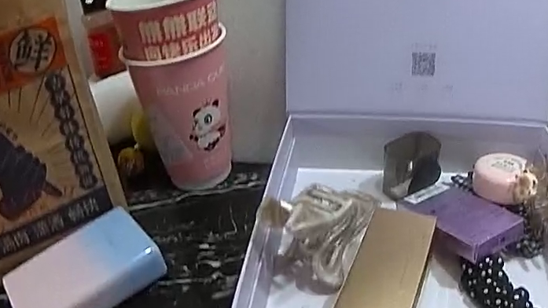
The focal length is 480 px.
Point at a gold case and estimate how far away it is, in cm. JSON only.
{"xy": [382, 280], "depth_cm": 28.6}
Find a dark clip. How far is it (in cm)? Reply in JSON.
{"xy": [412, 161], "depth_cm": 37.0}
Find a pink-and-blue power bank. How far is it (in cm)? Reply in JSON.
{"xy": [84, 267], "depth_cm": 31.3}
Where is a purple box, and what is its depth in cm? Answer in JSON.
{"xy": [469, 216], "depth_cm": 33.2}
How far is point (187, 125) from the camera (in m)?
0.371
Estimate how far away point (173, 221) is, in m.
0.393
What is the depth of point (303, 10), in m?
0.373
